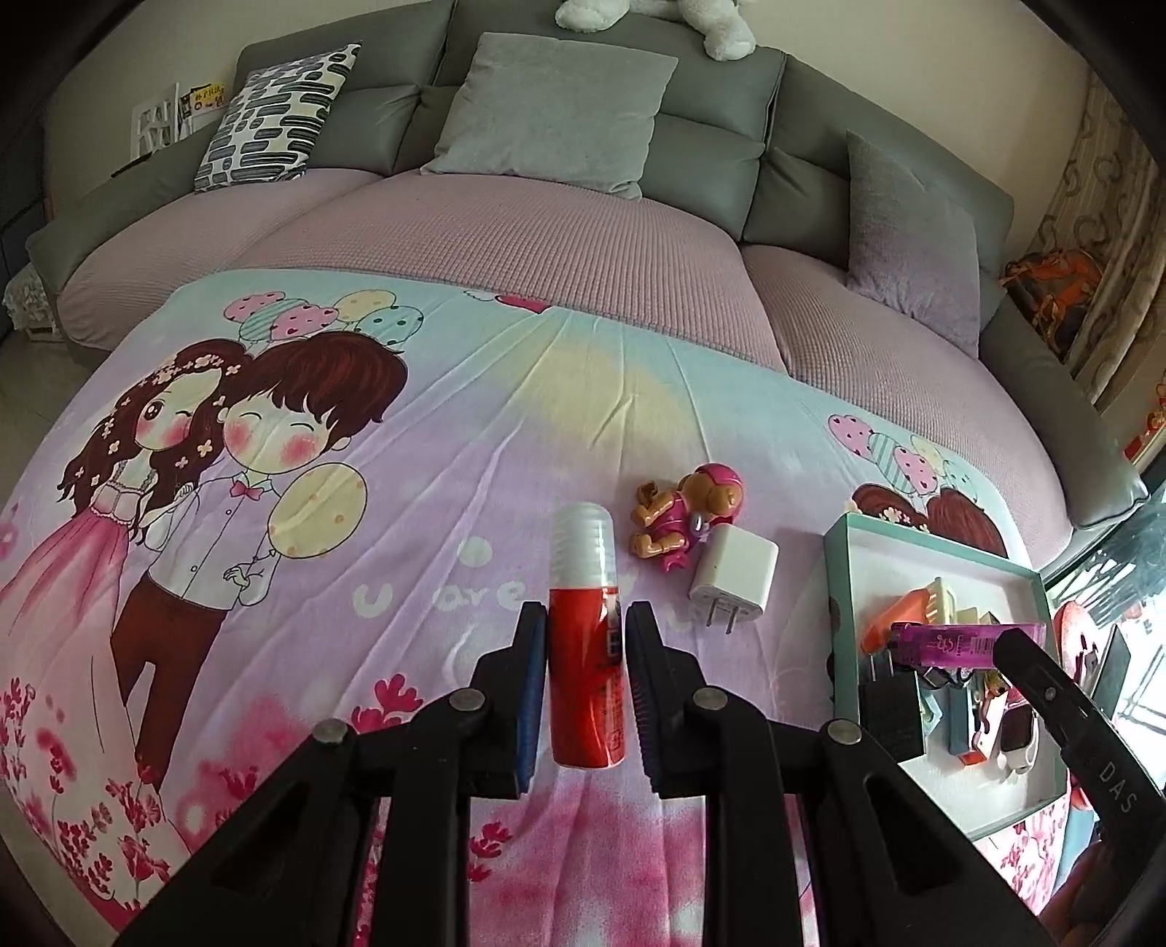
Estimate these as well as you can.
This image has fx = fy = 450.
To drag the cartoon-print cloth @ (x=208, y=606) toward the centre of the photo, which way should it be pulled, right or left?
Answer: right
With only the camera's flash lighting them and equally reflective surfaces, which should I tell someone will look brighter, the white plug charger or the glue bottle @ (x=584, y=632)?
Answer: the glue bottle
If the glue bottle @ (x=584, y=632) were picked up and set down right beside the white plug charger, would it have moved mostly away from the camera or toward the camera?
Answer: away from the camera
